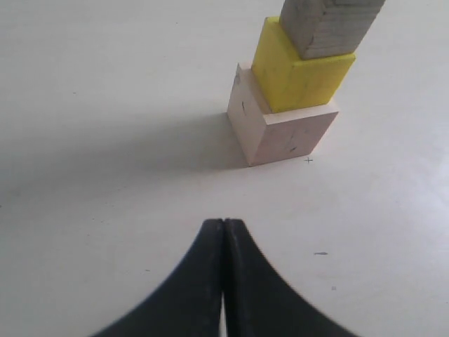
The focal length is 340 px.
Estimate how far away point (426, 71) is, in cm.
52.1
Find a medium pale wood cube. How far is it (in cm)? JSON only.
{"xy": [270, 137], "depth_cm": 33.5}
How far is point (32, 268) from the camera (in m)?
0.289
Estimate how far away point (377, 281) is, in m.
0.330
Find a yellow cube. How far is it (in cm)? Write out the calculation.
Location: (293, 83)
Endpoints: (255, 54), (334, 93)
Apparent size = √((334 - 255)² + (93 - 54)²) = 88 px
True size ≈ 8.2 cm
Depth = focal length × true size / apparent size = 340 × 8.2 / 88 = 31.7 cm
